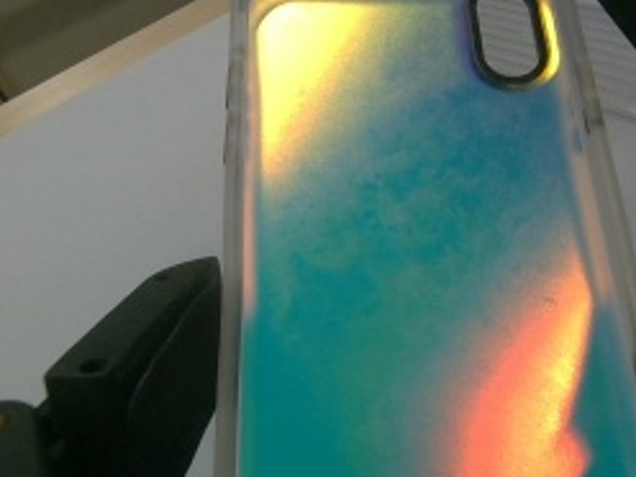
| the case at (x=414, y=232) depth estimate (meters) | 0.093 |
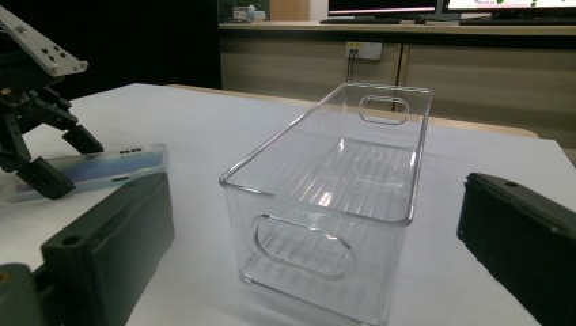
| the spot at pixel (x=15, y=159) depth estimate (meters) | 0.247 |
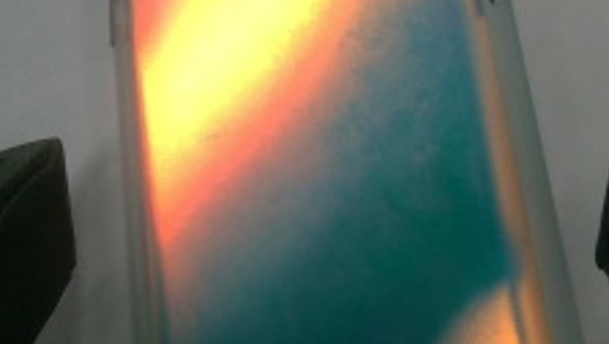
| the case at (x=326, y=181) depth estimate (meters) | 0.111 |
